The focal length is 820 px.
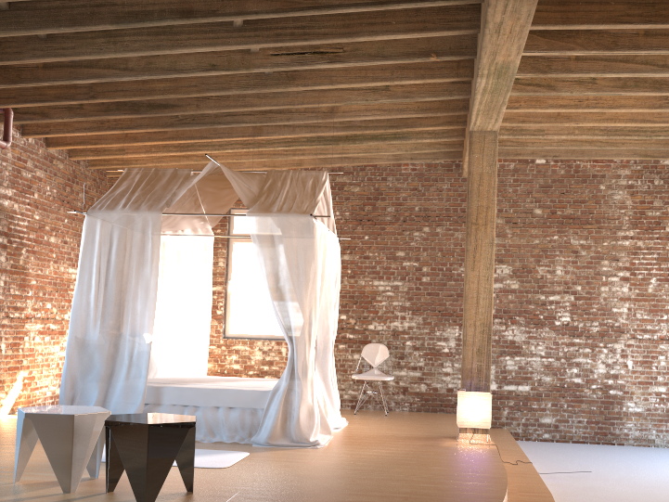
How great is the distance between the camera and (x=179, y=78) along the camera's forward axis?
7804mm

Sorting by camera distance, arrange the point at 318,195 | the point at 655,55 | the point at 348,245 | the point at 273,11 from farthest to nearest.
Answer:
the point at 348,245 → the point at 318,195 → the point at 655,55 → the point at 273,11

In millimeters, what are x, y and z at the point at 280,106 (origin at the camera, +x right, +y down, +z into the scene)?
(-542, -1438, 8264)

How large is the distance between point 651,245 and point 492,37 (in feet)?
19.2

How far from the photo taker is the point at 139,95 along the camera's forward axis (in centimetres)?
784

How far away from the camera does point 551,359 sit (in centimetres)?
1058

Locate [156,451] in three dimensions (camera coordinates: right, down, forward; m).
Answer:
(-1.03, 1.17, 4.71)

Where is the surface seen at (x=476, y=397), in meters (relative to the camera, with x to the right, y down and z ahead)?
(1.36, 1.40, 7.73)

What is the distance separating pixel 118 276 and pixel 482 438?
153 inches

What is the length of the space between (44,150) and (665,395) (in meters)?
8.26

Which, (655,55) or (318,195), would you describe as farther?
(318,195)

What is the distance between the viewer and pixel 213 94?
778cm

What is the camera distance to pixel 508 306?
35.1 ft

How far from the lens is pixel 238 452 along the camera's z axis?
6787 mm

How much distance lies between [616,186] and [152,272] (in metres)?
6.25

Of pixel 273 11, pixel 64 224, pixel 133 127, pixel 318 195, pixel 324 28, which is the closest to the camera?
pixel 273 11

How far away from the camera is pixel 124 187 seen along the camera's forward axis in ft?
27.2

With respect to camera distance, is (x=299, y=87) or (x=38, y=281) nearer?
(x=299, y=87)

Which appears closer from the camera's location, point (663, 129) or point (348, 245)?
point (663, 129)

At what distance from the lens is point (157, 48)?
6.61m

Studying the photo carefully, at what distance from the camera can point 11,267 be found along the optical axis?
29.6 ft

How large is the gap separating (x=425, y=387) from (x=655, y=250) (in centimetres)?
345

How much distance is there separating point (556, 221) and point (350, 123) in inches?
127
